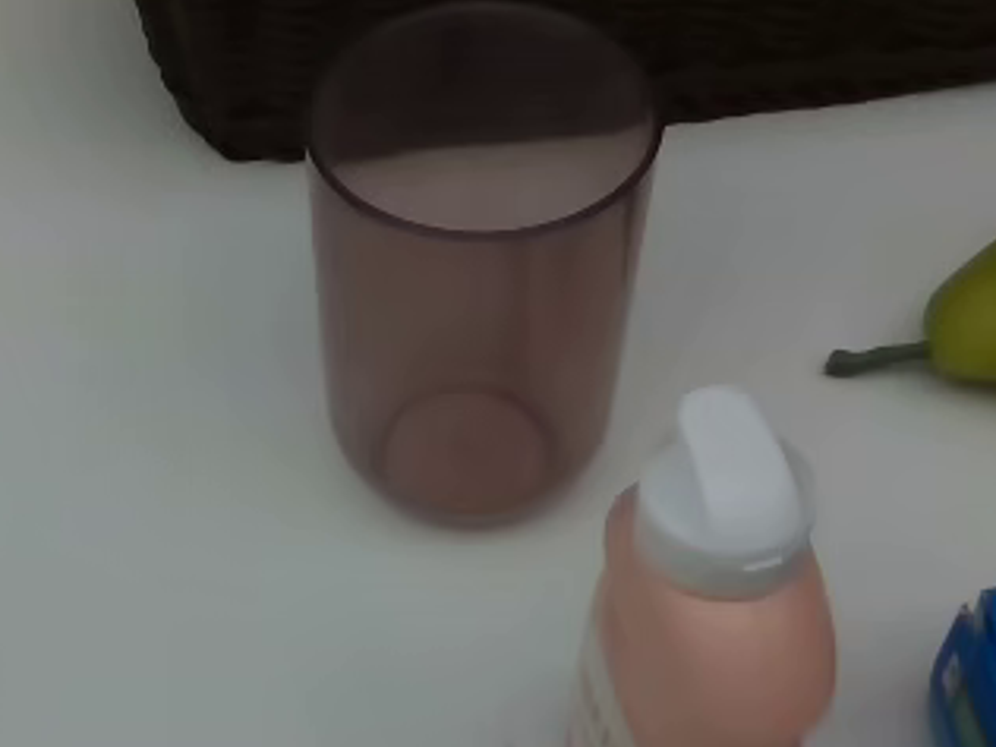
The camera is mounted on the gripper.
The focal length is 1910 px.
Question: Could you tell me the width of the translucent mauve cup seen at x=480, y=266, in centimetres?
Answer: Approx. 5.1 centimetres

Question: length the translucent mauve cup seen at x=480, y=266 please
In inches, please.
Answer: Approx. 3.6 inches

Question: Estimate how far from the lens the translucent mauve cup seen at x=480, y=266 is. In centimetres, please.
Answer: Approx. 29.6 centimetres

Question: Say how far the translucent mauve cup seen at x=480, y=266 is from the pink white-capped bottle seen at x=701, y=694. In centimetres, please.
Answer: Approx. 8.0 centimetres

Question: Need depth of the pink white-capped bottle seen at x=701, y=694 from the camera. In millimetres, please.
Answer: Approx. 255 millimetres

